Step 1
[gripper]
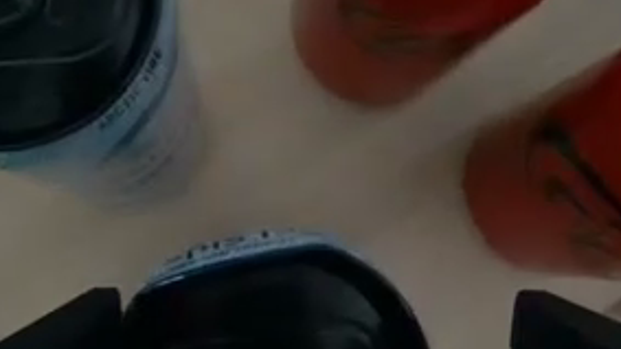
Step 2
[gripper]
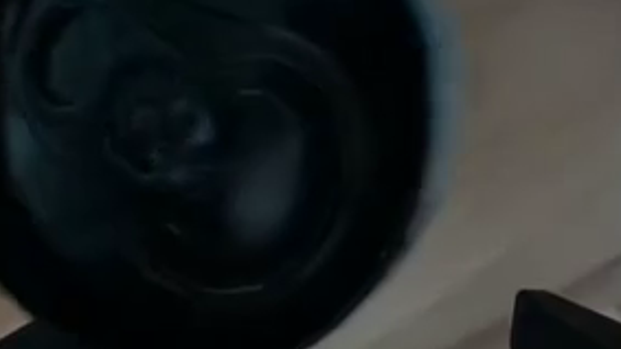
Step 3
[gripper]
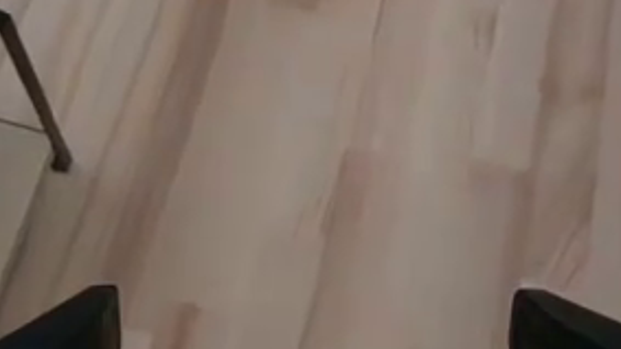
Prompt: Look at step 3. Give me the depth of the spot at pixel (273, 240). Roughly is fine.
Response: It's 487 mm away.

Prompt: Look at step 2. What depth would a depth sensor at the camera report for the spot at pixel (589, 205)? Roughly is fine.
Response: Estimated at 253 mm.

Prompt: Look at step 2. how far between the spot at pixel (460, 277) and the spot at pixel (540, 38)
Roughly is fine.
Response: It's about 74 mm.

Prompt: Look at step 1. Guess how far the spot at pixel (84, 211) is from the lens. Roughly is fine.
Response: Roughly 265 mm.

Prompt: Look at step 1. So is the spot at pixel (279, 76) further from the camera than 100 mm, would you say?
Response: yes

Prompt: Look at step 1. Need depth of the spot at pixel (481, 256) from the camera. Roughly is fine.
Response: Estimated at 276 mm.

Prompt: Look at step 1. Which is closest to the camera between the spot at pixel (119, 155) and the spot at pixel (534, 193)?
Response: Looks like the spot at pixel (119, 155).

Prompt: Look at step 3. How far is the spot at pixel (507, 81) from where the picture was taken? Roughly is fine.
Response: About 561 mm from the camera.

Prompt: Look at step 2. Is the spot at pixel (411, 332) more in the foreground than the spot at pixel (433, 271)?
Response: no

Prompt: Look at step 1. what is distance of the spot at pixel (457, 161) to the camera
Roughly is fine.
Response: Approximately 279 mm.

